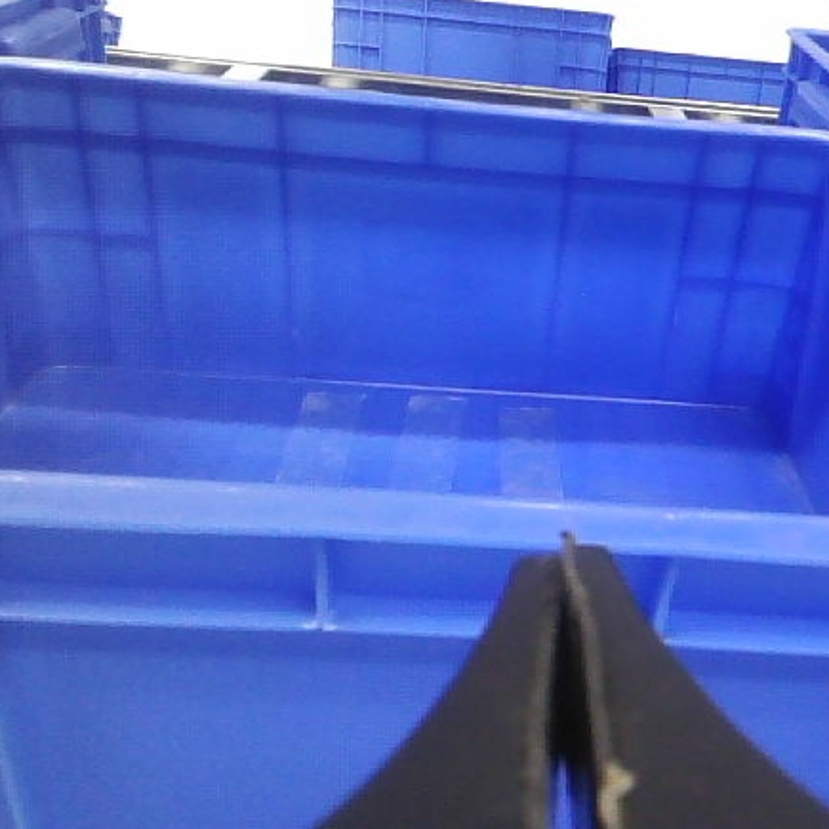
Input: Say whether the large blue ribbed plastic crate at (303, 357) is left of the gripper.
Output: yes
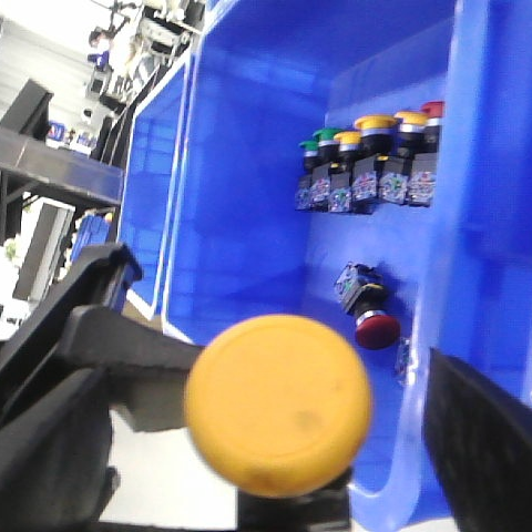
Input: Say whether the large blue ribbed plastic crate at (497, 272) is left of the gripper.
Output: no
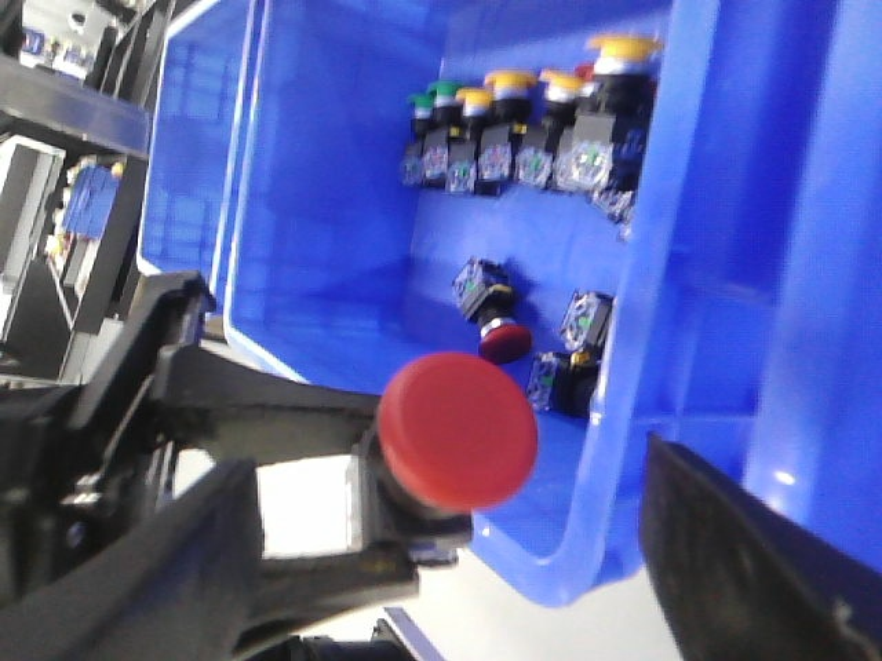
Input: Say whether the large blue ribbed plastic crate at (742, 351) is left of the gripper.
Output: no
